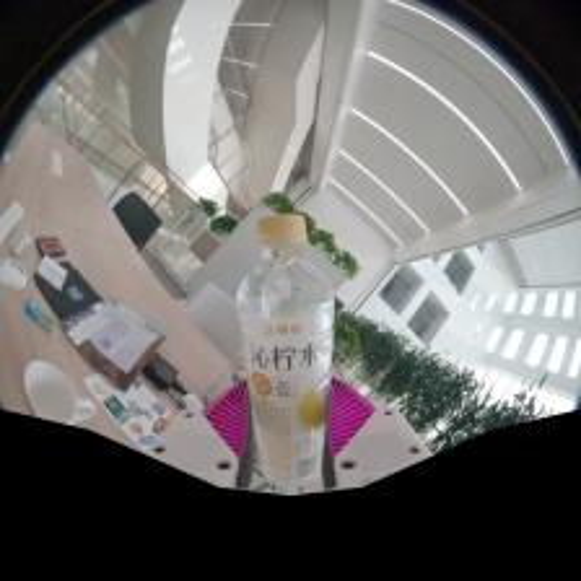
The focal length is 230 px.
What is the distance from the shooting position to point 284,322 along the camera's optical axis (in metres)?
0.111

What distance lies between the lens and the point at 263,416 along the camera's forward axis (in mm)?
124

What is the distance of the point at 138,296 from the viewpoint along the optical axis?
2.127ft

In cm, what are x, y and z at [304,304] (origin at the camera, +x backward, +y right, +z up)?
(-11.3, 0.7, -0.8)

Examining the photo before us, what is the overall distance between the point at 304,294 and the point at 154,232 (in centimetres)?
159.3

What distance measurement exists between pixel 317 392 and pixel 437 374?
3145 millimetres

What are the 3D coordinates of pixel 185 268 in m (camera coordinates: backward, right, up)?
(-3.695, -1.851, 0.371)

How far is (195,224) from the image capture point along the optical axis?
124.90 inches

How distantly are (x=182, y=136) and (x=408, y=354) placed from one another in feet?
17.918

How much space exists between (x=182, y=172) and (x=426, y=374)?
5658 millimetres

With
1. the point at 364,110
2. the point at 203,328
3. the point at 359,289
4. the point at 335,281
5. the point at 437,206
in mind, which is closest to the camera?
the point at 203,328

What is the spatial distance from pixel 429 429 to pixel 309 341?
281.6cm

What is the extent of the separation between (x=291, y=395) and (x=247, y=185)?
301.91 inches

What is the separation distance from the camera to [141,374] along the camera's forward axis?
15.94 inches

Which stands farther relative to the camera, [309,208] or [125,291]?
[309,208]

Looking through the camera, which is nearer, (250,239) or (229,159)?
(250,239)

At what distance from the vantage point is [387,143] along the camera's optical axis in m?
4.750

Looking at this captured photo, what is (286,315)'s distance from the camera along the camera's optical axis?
0.363 feet

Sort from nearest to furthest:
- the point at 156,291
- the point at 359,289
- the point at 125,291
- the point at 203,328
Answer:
the point at 125,291 < the point at 156,291 < the point at 203,328 < the point at 359,289

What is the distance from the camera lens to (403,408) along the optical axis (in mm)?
2496

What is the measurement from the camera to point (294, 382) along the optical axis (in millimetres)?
116

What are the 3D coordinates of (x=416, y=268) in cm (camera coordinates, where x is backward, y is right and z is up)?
(-697.0, 434.1, 72.6)

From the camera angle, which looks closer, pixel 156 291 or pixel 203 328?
pixel 156 291
